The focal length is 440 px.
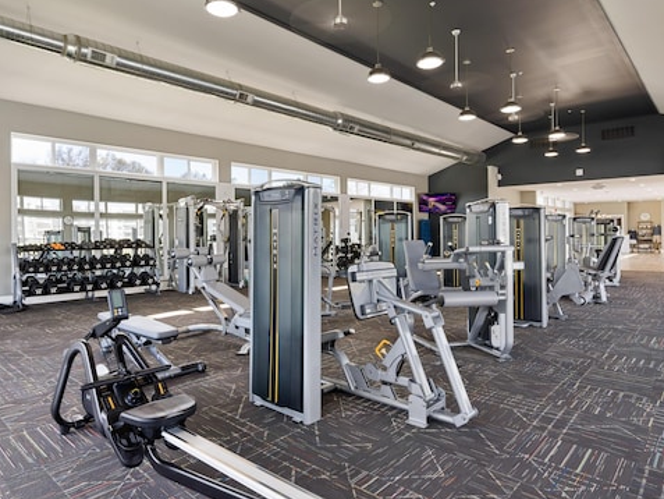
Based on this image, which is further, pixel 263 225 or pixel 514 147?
pixel 514 147

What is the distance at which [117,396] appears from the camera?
2.36 metres

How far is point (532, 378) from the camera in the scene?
3859mm

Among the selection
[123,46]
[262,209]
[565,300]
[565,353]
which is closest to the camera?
[262,209]

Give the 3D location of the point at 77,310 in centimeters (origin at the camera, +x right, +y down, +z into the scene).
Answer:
(-419, 99, 699)

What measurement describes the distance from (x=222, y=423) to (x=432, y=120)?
1068 centimetres

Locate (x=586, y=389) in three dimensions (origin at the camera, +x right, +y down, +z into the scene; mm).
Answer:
(2031, 1118, 3615)

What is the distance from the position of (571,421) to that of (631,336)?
3.09 m

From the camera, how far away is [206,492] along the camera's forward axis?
1.71m

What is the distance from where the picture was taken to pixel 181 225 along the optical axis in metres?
9.08

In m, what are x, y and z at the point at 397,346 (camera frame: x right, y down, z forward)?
(0.45, 0.67, 3.07)

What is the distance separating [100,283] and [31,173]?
2.32 m

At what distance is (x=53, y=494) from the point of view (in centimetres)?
209

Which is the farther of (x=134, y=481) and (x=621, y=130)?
(x=621, y=130)

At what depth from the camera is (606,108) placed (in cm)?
1186

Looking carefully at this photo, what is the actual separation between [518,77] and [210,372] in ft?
28.0

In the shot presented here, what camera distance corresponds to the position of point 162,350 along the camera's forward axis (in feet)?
15.3

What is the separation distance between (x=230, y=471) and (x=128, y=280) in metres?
7.56

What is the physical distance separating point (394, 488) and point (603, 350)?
12.0 ft

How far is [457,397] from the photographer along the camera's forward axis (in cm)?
291

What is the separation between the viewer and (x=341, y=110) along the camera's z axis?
10279 millimetres

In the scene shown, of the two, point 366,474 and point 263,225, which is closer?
point 366,474

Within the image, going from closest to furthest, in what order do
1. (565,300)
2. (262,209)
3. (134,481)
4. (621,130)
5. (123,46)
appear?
(134,481), (262,209), (123,46), (565,300), (621,130)
